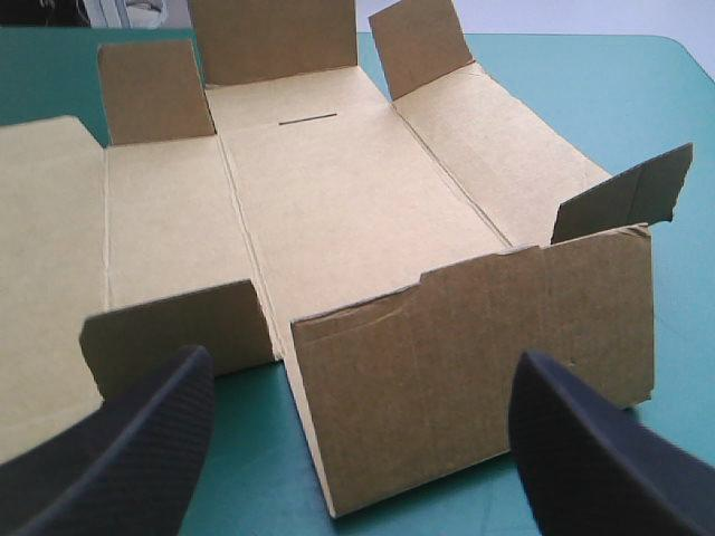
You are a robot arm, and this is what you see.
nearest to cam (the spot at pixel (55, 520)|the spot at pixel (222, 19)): the spot at pixel (55, 520)
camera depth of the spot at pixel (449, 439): 0.268 metres
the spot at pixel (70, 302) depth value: 0.374 metres
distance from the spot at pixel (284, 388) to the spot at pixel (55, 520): 0.263 metres
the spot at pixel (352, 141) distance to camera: 0.518 metres
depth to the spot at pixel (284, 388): 0.319 metres
